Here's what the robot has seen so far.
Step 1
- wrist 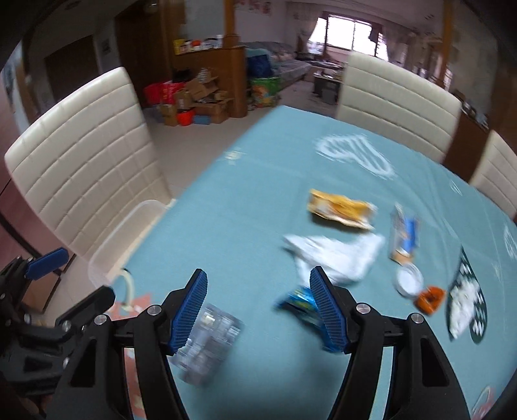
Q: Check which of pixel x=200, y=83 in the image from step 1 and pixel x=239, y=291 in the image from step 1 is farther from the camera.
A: pixel x=200, y=83 in the image from step 1
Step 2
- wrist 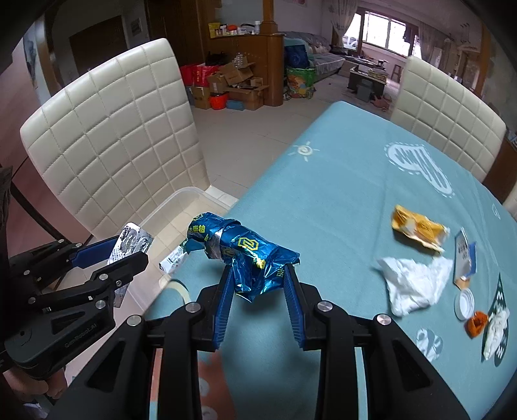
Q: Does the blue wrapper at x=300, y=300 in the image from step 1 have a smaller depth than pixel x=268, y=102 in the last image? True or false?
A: True
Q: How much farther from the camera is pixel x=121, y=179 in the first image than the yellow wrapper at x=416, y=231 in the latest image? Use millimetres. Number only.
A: 278
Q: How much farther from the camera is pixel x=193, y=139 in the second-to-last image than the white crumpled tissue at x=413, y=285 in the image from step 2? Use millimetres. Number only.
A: 1680
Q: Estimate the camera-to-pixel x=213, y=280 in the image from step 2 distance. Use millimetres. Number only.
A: 176
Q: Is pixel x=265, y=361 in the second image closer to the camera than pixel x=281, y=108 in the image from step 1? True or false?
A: True
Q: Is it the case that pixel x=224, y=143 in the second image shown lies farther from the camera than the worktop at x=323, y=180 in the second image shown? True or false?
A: True
